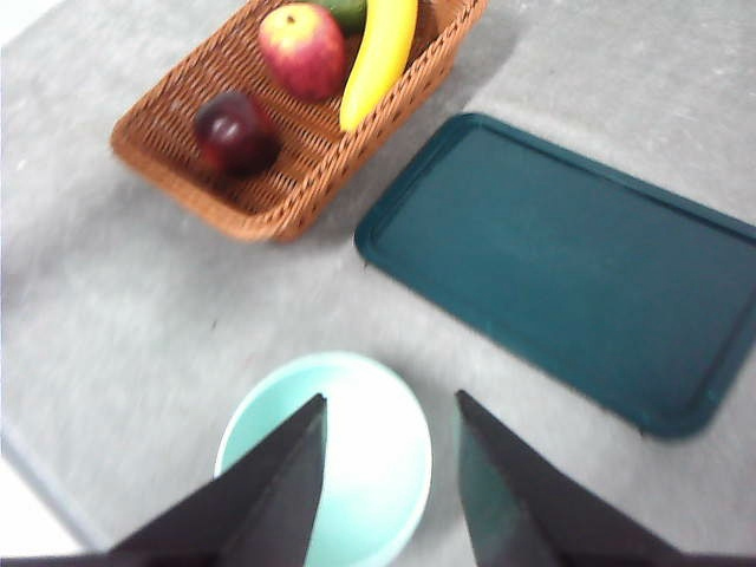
**Question:** What forward advance puts the fingertips level with the yellow banana?
**Answer:** The yellow banana is 0.352m ahead.

**Question:** What forward advance puts the fingertips level with the dark maroon plum?
**Answer:** The dark maroon plum is 0.319m ahead.

**Question:** What forward advance puts the fingertips level with the flat dark teal tray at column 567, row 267?
**Answer:** The flat dark teal tray is 0.244m ahead.

**Question:** What forward advance puts the fingertips level with the basket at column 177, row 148?
**Answer:** The basket is 0.370m ahead.

**Question:** What forward advance puts the fingertips level with the red-yellow apple?
**Answer:** The red-yellow apple is 0.361m ahead.

